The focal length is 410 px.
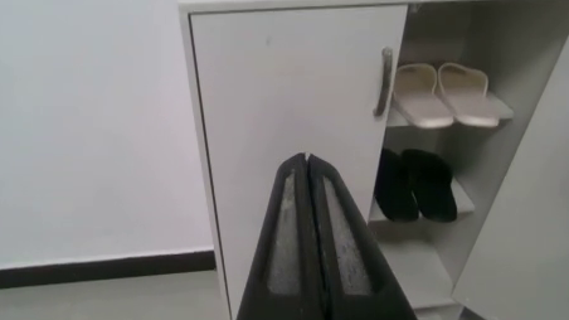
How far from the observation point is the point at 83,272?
1028 millimetres

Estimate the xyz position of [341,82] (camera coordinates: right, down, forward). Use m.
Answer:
(0.068, -0.093, 0.511)

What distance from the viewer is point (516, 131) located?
67.3 centimetres

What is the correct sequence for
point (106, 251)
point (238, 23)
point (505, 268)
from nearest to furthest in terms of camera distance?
1. point (238, 23)
2. point (505, 268)
3. point (106, 251)

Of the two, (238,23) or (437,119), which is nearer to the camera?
(238,23)

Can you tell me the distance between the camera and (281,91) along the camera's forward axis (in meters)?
0.502

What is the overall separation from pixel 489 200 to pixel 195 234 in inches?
26.03

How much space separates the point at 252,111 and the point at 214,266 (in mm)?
684

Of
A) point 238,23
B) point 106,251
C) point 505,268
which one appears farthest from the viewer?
point 106,251

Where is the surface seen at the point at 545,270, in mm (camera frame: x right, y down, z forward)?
(441, 187, 697)

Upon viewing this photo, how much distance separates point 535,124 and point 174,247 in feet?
2.694

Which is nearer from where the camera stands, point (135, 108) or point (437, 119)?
point (437, 119)

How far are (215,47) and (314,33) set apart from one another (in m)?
0.109

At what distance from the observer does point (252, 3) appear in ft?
1.424

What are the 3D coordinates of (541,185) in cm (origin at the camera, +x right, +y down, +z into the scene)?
(39.7, 4.1, 64.6)

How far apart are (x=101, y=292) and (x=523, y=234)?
3.138ft

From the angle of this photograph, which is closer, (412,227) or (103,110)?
(103,110)

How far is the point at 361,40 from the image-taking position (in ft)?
1.588

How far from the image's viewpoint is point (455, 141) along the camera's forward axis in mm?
869

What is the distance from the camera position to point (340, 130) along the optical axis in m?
0.553

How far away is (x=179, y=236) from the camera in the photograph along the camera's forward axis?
40.09 inches

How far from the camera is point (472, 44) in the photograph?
0.796 m

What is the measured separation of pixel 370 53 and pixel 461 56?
0.428m
